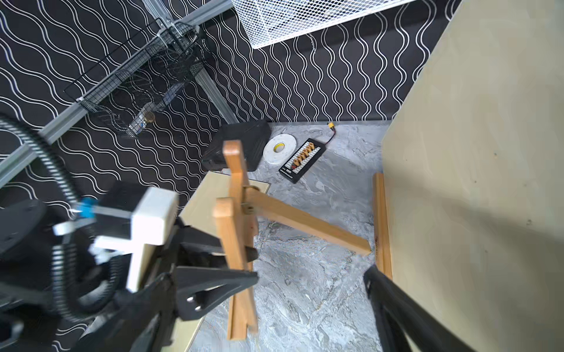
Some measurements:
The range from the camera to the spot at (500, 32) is 0.185m.
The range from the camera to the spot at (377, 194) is 0.401m.
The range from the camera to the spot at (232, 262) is 0.185m.
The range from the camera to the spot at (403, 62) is 0.473m.
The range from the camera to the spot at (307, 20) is 0.367m.
